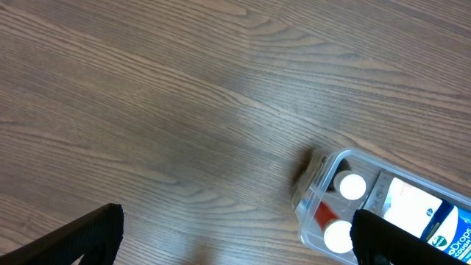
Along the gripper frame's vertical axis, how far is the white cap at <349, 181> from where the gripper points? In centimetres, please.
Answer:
9.2 centimetres down
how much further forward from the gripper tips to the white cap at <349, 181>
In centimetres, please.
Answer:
roughly 14.3 centimetres
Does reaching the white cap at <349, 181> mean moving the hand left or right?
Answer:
right
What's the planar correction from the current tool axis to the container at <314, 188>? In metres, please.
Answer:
0.097 metres to the right, 0.121 metres down
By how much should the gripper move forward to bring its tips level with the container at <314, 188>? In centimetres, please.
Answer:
roughly 16.6 centimetres
